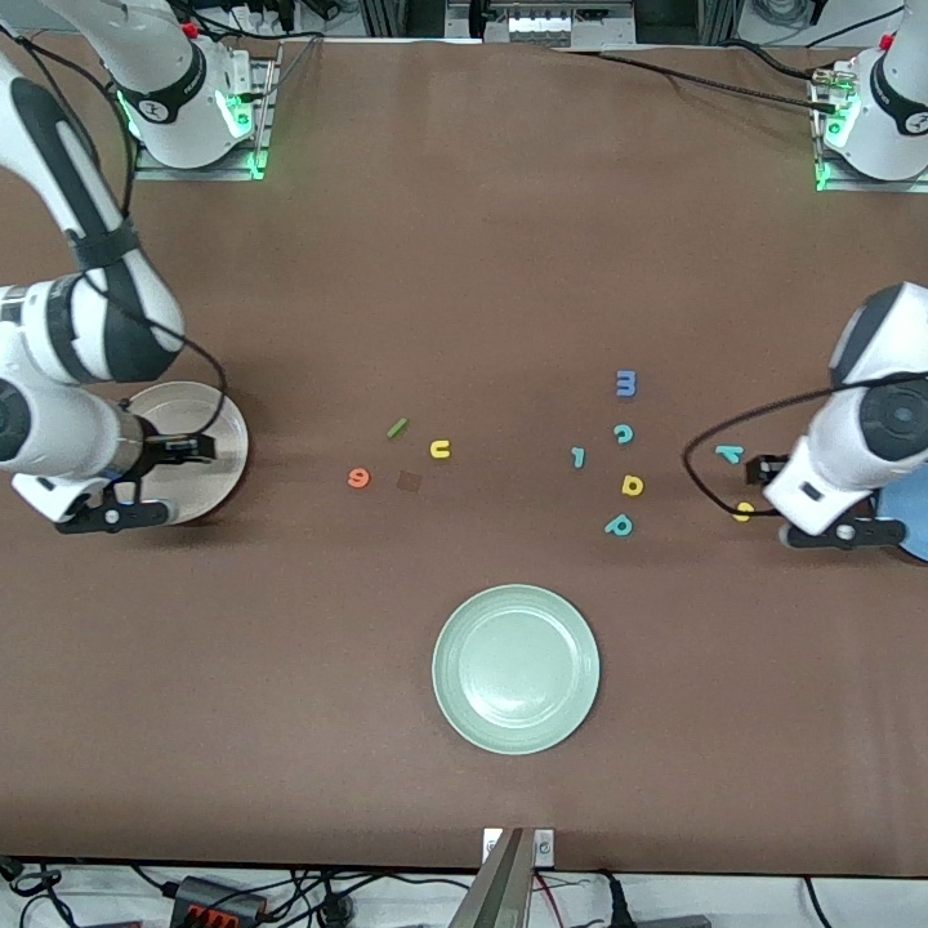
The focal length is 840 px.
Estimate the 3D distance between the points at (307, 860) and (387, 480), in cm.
46.2
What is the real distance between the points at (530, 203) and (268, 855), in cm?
92.6
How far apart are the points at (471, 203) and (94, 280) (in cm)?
63.1
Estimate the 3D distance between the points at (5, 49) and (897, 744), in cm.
163.8
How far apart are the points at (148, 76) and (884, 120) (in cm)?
100.2
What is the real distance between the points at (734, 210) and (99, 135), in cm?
96.5
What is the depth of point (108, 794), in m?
0.981
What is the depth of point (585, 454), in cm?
112.0
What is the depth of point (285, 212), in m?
1.243
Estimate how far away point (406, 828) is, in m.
0.971
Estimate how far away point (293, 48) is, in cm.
133.4
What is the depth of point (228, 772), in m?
0.991
